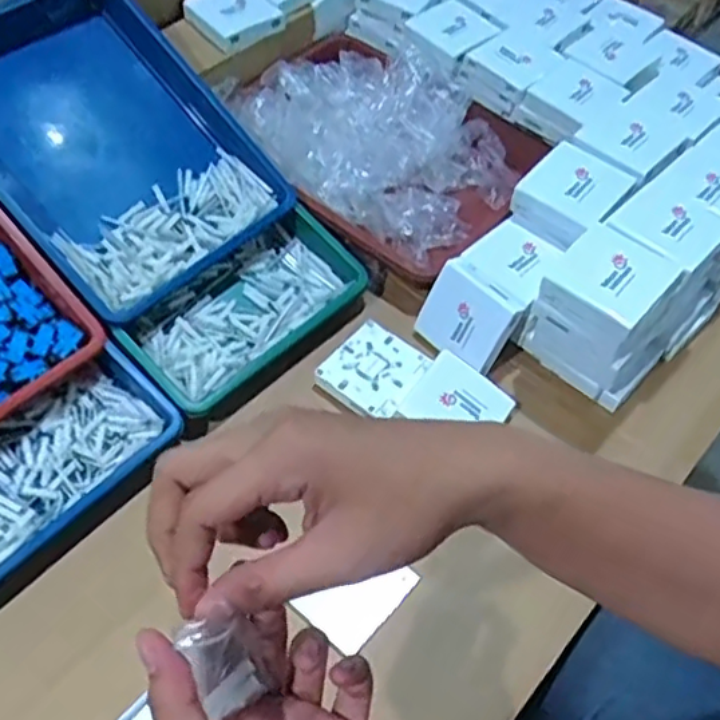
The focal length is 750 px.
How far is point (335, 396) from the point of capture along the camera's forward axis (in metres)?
0.70

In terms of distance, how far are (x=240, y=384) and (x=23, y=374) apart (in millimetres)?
186

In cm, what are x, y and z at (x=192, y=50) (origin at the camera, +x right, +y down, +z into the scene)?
(-19.1, -35.1, 84.9)

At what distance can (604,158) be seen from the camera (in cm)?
73.1

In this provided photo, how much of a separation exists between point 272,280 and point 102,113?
0.24 metres

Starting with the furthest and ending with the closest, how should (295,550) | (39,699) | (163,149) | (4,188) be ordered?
1. (163,149)
2. (4,188)
3. (39,699)
4. (295,550)

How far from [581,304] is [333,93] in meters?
0.41

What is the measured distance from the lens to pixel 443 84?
2.862 feet

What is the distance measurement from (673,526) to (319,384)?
406 mm

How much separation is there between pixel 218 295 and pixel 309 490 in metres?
0.47

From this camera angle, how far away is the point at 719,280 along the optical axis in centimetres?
74.5

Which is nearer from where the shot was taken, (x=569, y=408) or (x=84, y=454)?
(x=84, y=454)

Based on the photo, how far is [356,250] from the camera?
30.86 inches

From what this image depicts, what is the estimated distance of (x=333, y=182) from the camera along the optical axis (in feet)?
2.65

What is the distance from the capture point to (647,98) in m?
0.79

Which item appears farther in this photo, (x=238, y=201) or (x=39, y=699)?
(x=238, y=201)

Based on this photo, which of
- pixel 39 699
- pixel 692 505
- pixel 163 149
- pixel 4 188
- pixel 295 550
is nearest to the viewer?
pixel 295 550

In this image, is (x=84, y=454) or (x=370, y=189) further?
(x=370, y=189)

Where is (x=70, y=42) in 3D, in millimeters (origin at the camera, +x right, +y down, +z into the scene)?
(-289, -317, 747)

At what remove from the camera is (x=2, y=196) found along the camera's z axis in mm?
681

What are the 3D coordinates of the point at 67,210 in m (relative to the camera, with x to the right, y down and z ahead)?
(-0.277, -0.141, 0.708)

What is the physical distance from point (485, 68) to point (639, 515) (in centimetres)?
63.6

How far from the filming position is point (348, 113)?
0.83 metres
